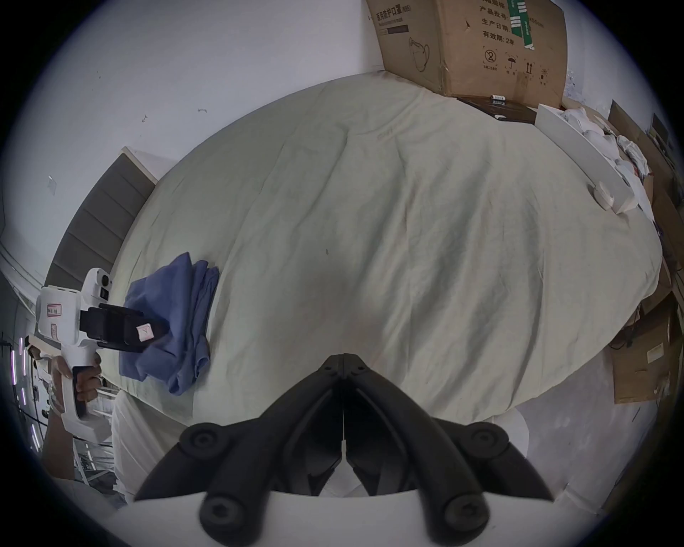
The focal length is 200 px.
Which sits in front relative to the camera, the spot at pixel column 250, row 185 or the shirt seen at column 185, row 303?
The shirt seen at column 185, row 303
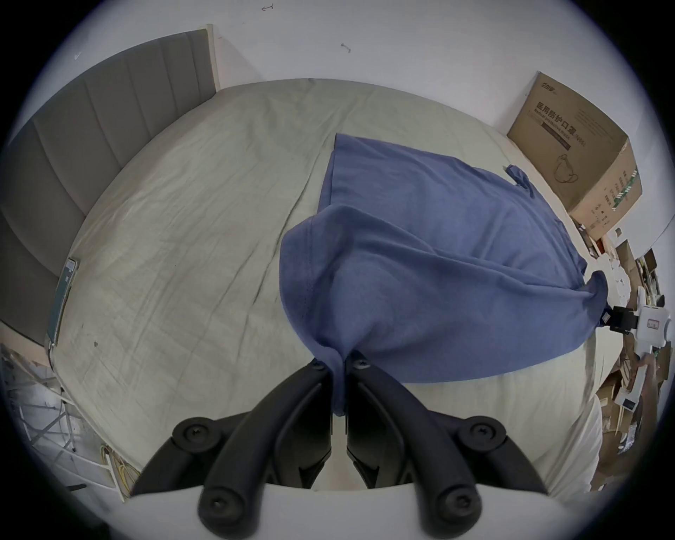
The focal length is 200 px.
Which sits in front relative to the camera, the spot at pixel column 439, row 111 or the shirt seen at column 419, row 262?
The shirt seen at column 419, row 262
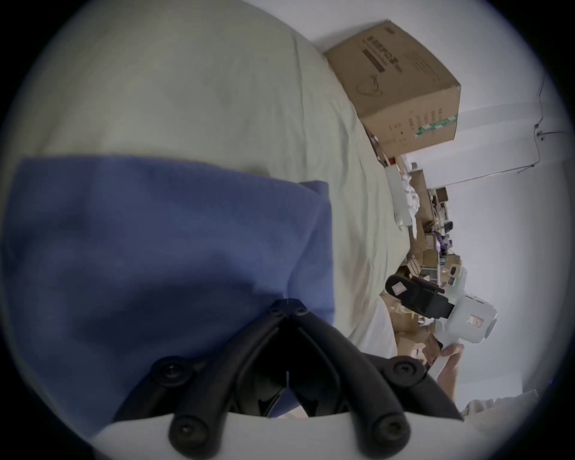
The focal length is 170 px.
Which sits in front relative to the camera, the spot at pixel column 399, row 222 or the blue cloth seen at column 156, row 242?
The blue cloth seen at column 156, row 242
